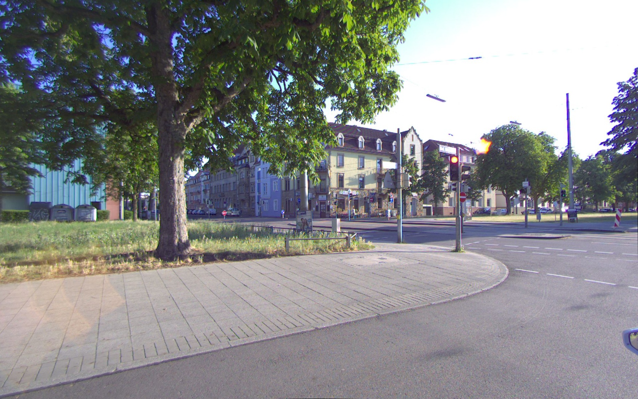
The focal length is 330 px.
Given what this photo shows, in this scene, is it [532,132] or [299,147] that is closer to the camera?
[299,147]

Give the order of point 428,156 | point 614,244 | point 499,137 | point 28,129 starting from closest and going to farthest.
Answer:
1. point 28,129
2. point 614,244
3. point 428,156
4. point 499,137

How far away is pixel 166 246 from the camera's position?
7.60 metres

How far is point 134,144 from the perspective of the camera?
474 inches

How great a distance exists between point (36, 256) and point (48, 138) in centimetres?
565

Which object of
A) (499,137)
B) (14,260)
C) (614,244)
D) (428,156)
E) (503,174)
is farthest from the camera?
(499,137)

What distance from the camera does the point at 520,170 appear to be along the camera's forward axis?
182 feet

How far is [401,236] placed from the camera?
638 inches

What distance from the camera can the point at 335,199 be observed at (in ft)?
177

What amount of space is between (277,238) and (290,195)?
2000 inches

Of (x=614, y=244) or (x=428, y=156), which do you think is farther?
(x=428, y=156)

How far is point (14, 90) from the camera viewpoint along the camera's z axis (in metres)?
8.87

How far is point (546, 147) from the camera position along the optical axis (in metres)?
61.7

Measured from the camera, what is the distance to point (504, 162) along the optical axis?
199 ft

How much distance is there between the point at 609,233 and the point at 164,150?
19.3m

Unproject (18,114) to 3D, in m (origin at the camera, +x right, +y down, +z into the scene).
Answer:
(-8.44, -2.34, 9.10)

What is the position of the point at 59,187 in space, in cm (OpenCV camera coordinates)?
(-2995, -165, 3737)

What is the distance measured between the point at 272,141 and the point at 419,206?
59357mm

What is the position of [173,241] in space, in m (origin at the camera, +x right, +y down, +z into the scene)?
(-3.48, 0.89, 7.72)

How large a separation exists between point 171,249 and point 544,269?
874 centimetres

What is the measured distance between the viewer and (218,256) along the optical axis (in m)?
7.89

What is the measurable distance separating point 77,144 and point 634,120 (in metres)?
39.1

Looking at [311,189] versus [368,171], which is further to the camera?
[368,171]
